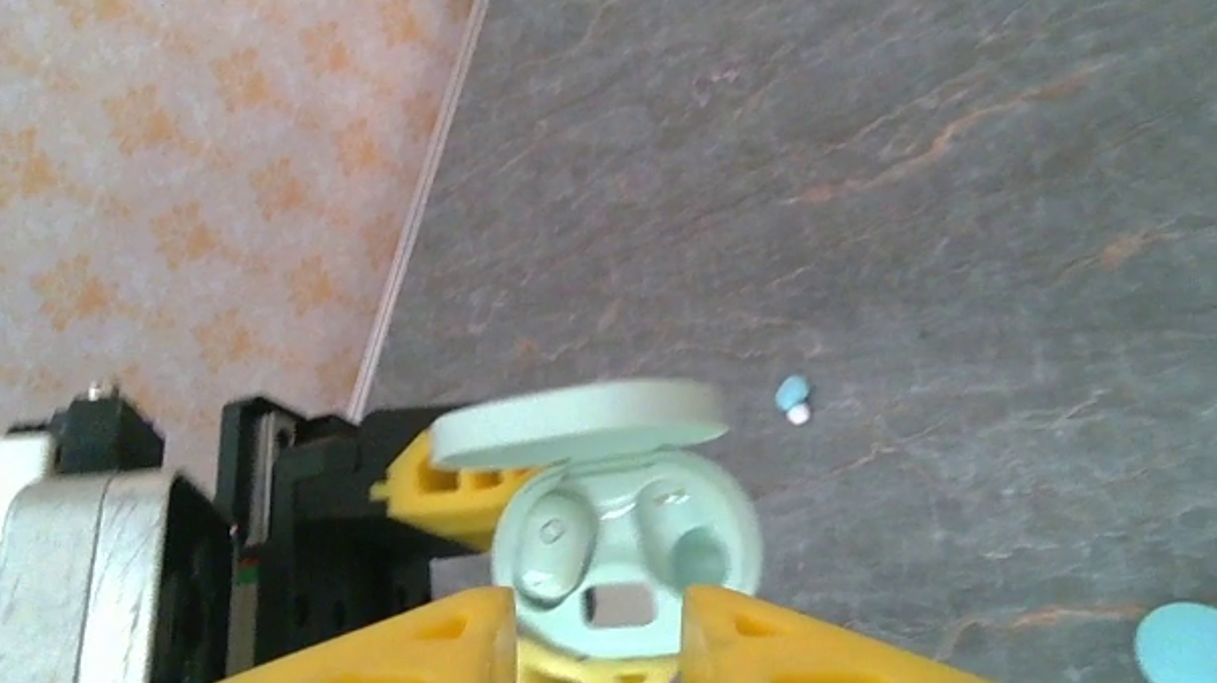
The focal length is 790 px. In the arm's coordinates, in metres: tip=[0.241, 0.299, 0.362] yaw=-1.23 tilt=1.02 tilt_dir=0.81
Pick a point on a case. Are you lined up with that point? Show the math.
Case: pixel (629, 544)
Spot straight below the gripper: (1061, 648)
Offset right in the image ≈ -0.035 m
Offset up in the image ≈ 0.019 m
Image right, in the arm's axes = (cos(yaw), sin(yaw)) = (cos(-1.23), sin(-1.23)) = (0.334, -0.942)
Image up, in the arm's axes = (-sin(yaw), cos(yaw)) = (0.942, 0.334)
Move = offset right × image right + offset up × image up = -0.035 × (0.334, -0.942) + 0.019 × (0.942, 0.334) = (0.006, 0.039) m
Goal = tip + move = (0.241, 0.299) + (0.006, 0.039) = (0.247, 0.338) m
Length of the move = √(0.006² + 0.039²) = 0.039 m
Lined up (within 0.02 m)? 0.039 ≥ 0.02, so no
